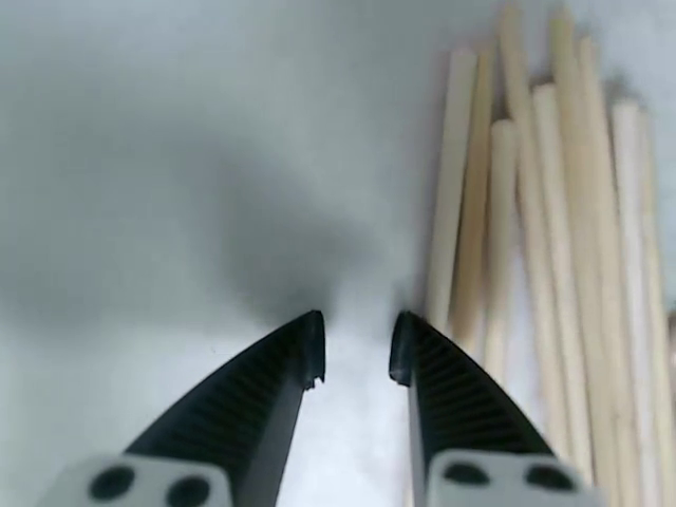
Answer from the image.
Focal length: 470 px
**Along the viewing direction, how far away is the chopsticks at column 533, row 254, in meters? Leave out the unit.**
0.125

**From the camera's point of view, is the point at column 87, row 283 more than 0.074 m away?**
yes

**Estimate the camera's range to the point at column 628, row 201. [meters] Leave out the unit.**
0.123

**How far is the point at column 621, row 388 from me, looking through this camera, in meters? Leave out the unit.**
0.136

**Verify: the point at column 368, row 459 has smaller depth from the camera than the point at column 248, row 416.**
no

